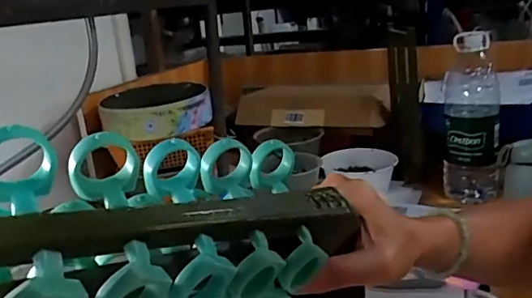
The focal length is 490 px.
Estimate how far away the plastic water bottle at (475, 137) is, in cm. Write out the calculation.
Endpoints: (472, 72), (470, 203)
True size ≈ 26.0 cm
Apparent size = √((472 − 470)² + (203 − 72)²) = 131 px
Distance from the camera = focal length × true size ÷ apparent size = 490 × 26.0 ÷ 131 = 97.3 cm
